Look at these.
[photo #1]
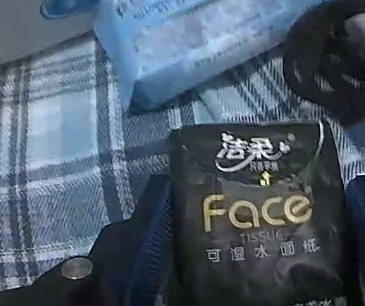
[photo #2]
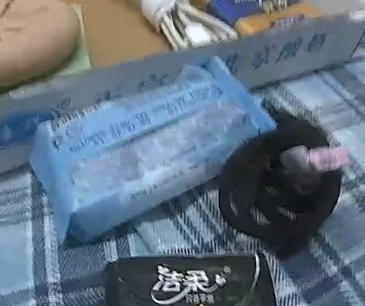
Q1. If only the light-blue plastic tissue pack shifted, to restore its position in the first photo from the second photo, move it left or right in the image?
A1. Right

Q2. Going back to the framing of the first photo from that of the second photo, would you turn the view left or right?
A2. Left

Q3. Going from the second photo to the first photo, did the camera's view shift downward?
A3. Yes

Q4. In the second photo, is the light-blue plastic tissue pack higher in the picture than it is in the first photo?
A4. No

